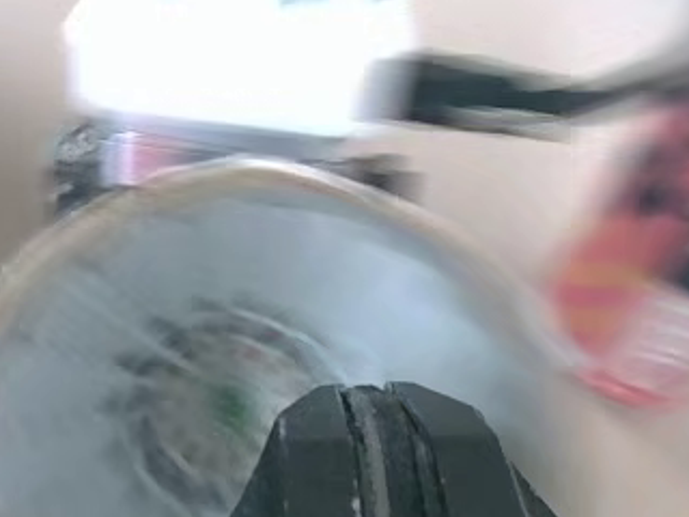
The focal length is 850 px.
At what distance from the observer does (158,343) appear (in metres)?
0.135

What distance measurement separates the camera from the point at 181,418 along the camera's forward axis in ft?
0.456

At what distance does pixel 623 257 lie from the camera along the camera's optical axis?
26.7 centimetres

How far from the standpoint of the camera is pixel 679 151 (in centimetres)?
24.8

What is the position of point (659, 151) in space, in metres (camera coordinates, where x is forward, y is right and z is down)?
(0.254, 0.091, -0.030)

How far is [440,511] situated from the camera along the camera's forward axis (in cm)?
6.7

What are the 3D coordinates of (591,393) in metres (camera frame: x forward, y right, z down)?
(0.293, 0.084, 0.046)

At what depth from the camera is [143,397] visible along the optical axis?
0.135 meters

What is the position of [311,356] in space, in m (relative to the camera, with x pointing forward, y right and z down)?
(0.137, -0.006, 0.016)

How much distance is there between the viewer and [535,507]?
70mm

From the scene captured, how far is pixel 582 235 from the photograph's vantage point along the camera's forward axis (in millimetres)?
286

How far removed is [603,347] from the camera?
28.2cm
